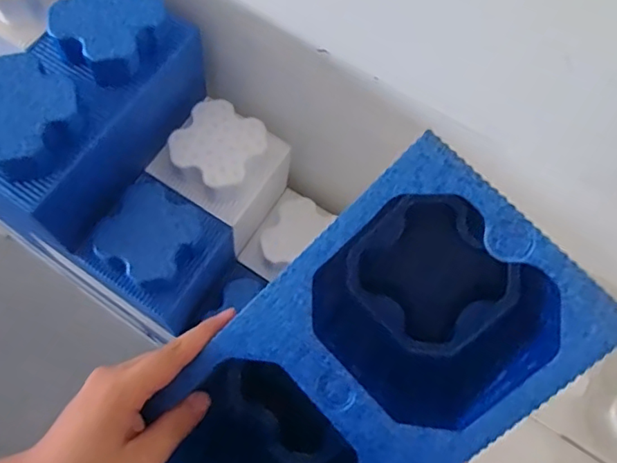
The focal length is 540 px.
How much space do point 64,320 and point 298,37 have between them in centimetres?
128.1

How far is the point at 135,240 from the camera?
65.5 cm

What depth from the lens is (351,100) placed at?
0.701m

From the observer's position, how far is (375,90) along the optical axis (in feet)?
2.281

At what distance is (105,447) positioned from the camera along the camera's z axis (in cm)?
32.5

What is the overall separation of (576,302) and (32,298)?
1.618 metres

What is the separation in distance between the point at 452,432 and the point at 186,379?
165 millimetres

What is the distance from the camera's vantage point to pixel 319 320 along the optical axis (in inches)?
15.53

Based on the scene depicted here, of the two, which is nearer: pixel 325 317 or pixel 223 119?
pixel 325 317

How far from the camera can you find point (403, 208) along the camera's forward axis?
0.459 meters

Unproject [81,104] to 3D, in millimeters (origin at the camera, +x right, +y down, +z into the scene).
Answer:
(-247, -138, 559)

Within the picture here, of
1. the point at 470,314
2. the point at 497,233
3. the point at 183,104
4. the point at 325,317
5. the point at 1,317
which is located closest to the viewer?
the point at 497,233

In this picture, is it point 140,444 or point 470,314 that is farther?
point 470,314

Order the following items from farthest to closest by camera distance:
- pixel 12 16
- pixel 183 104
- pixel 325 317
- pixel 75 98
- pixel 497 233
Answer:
pixel 183 104 > pixel 12 16 > pixel 75 98 > pixel 325 317 > pixel 497 233

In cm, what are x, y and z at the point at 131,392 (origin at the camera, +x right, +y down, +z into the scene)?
(-11.1, 9.9, 33.5)

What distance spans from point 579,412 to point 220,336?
49.4 cm

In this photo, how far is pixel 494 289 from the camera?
44.9 centimetres

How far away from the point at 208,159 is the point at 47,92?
0.747 feet

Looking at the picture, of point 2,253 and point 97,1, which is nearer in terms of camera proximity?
point 97,1

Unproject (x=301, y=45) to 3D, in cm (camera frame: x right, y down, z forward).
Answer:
(-1.0, -23.4, 67.0)

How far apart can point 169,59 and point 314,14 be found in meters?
0.185

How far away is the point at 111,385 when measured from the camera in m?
0.334

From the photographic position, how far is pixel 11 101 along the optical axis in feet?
1.745
